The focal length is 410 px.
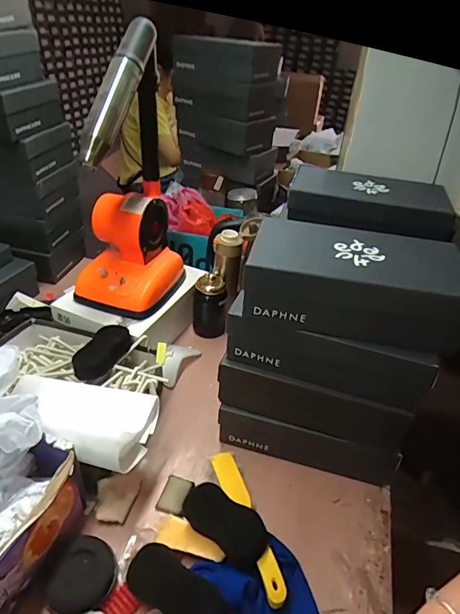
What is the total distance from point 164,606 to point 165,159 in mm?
1688

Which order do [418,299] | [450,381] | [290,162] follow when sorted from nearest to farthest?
1. [418,299]
2. [450,381]
3. [290,162]

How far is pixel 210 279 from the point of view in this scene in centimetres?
91.4

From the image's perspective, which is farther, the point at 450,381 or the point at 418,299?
the point at 450,381

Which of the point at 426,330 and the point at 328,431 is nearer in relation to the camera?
the point at 426,330

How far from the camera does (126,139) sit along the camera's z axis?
1.776m

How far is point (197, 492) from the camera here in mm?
617

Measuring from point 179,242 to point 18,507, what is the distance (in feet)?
2.449

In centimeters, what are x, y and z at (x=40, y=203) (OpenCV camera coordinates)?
(-44.6, -24.3, 97.1)

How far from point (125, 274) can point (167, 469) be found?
389 mm

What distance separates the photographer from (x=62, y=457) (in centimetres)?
55.3

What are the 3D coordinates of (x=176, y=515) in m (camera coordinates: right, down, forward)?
(-0.082, 0.320, 0.634)

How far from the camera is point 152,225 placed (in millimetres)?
861

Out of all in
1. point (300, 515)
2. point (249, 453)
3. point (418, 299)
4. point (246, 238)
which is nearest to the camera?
point (418, 299)

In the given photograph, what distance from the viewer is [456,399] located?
1133 millimetres

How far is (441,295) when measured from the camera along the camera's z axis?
1.674 ft

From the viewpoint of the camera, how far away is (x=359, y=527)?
64.2 centimetres

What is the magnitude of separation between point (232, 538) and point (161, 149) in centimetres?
163.7

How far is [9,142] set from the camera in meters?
0.873

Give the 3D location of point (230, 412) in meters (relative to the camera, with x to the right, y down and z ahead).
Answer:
(0.000, 0.180, 0.708)

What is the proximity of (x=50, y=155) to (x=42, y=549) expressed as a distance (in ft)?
2.655

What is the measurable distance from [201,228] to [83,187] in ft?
2.371
